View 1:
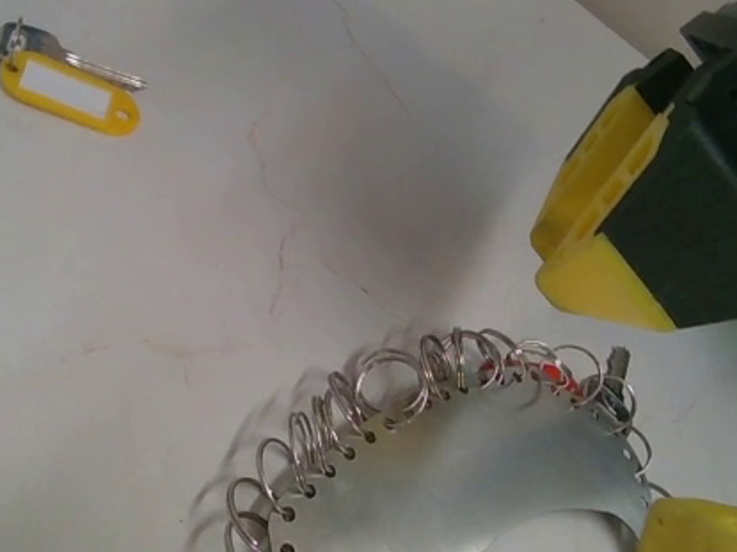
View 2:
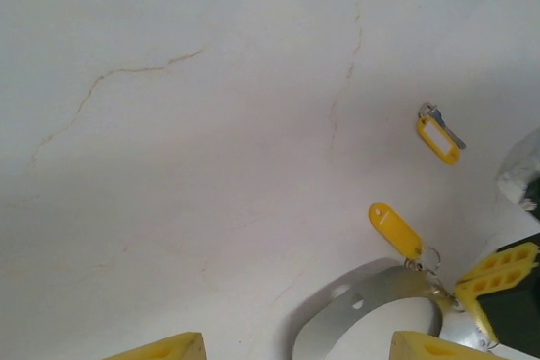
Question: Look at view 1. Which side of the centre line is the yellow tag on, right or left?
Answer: left

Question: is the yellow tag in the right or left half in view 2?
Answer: right

